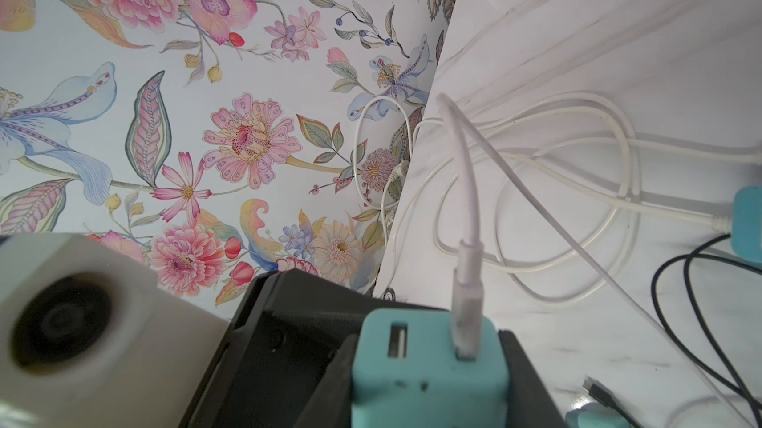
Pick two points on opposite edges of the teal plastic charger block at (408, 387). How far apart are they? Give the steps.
Real span: about 3.7 cm
Edge pixels: (353, 386), (508, 389)
Span in pixels = sqrt((508 - 353)^2 + (389 - 386)^2) = 155 px
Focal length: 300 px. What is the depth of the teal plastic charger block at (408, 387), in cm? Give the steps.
Depth = focal length * real span / span in pixels = 300 * 3.7 / 155 = 7.2 cm
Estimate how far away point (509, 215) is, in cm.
39.6
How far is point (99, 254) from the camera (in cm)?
7.5
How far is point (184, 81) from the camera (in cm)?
46.1
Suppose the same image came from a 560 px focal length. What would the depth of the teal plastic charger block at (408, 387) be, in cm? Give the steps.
Depth = focal length * real span / span in pixels = 560 * 3.7 / 155 = 13.4 cm
